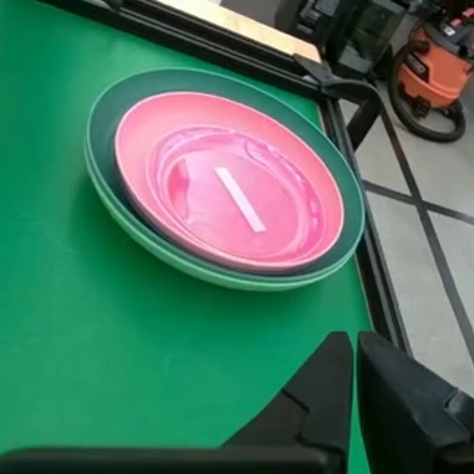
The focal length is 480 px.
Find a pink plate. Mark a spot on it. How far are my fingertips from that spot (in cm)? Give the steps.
Where the fingertips would meet: pixel (349, 350), depth: about 10.9 cm
Pink plate: pixel (237, 193), depth: about 41.9 cm
Forward = object depth - fingertip depth = 41.9 - 10.9 = 31.0 cm
Right of the fingertips: about -6.7 cm
Down from the fingertips: about -8.4 cm
Distance = sqrt(forward^2 + right^2 + down^2) = sqrt(31.0^2 + (-6.7)^2 + (-8.4)^2) = 32.8 cm
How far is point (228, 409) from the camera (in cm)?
32.0
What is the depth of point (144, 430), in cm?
28.7
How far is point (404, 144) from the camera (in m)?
2.737
